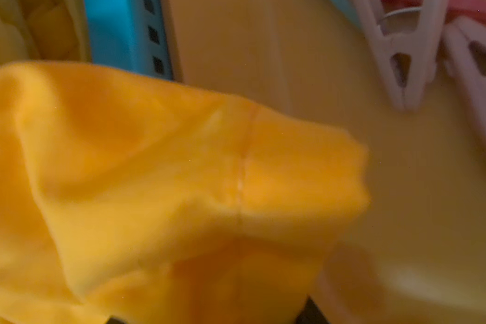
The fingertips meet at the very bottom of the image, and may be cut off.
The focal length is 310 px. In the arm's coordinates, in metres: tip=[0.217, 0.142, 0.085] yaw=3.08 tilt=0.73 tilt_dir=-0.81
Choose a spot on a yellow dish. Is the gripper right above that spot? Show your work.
Yellow dish: pixel (269, 47)
Where the gripper would land: (297, 245)
Offset right in the picture ≈ -0.014 m
Offset up in the picture ≈ 0.091 m
Picture right, in the arm's axes = (cos(yaw), sin(yaw)) = (cos(3.08), sin(3.08)) = (-0.998, 0.062)
Picture up, in the arm's axes = (-sin(yaw), cos(yaw)) = (-0.062, -0.998)
Move = offset right × picture right + offset up × picture up = -0.014 × (-0.998, 0.062) + 0.091 × (-0.062, -0.998) = (0.008, -0.092) m
Target = tip + move = (0.217, 0.142) + (0.008, -0.092) = (0.225, 0.050) m
Length of the move = √(0.008² + (-0.092)²) = 0.092 m
Lined up (within 0.02 m)? 0.092 ≥ 0.02, so no
